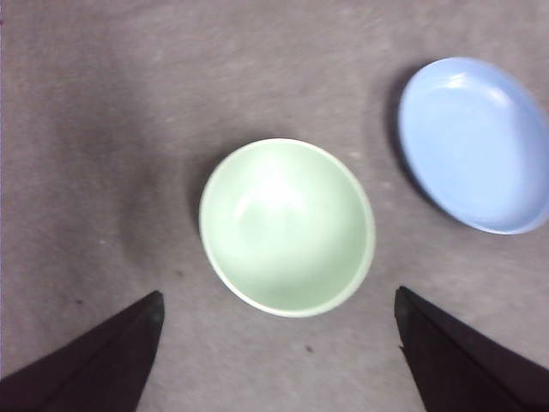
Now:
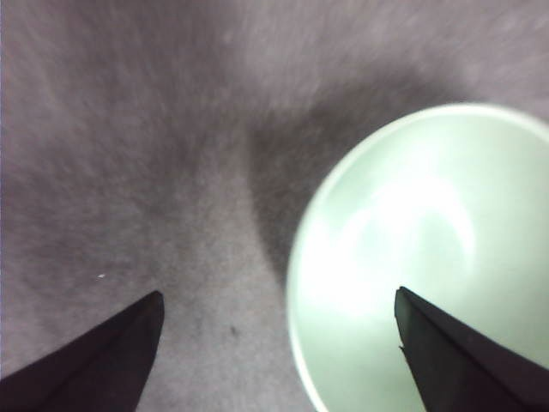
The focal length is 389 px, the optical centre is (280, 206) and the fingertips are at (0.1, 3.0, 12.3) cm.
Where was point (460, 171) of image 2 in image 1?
[293, 176]
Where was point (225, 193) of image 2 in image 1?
[171, 196]
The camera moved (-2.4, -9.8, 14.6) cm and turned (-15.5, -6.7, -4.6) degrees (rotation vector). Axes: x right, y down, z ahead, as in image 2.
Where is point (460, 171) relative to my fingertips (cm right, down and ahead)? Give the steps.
Same point in image 1: (293, 176)
Lens distortion: small
With the camera's turn undone = (293, 176) rotated by (15.5, 6.7, 4.6) degrees = (348, 67)
Parallax in x = 348 - 460 = -112 px
Pixels from centre = 348 - 280 = 68 px
Depth = (focal length * move right - pixels from centre * move ahead) / parallax = (389 * (-2.4) - 68 * 14.6) / (-112) = (-933.6 - 992.8) / (-112) = -1926.4 / (-112) = 17.2 cm
Right of the camera = (x - centre x) * depth / focal length = (460 - 280) * 17.2 / 389 = 8.0 cm
Down from the camera = (y - centre y) * depth / focal length = (171 - 206) * 17.2 / 389 = -1.5 cm
Offset = (right, down, depth) - fingertips = (8.0, -1.5, 17.2) - (0.1, 3.0, 12.3) = (7.9, -4.5, 4.9) cm
Is that point where the fingertips would close? no
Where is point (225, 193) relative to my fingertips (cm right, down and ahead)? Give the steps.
Same point in image 1: (171, 196)
Lens distortion: small
With the camera's turn undone = (171, 196) rotated by (15.5, 6.7, 4.6) degrees = (220, 82)
Parallax in y = 82 - 193 = -111 px
Pixels from centre = 82 - 206 = -124 px
Depth = (focal length * move down - pixels from centre * move ahead) / parallax = (389 * (-9.8) - (-124) * 14.6) / (-111) = (-3812.2 - (-1810.4)) / (-111) = -2001.8 / (-111) = 18.0 cm
Right of the camera = (x - centre x) * depth / focal length = (225 - 280) * 18.0 / 389 = -2.5 cm
Down from the camera = (y - centre y) * depth / focal length = (193 - 206) * 18.0 / 389 = -0.6 cm
Offset = (right, down, depth) - fingertips = (-2.5, -0.6, 18.0) - (0.1, 3.0, 12.3) = (-2.6, -3.6, 5.7) cm
Is that point where the fingertips would close? no
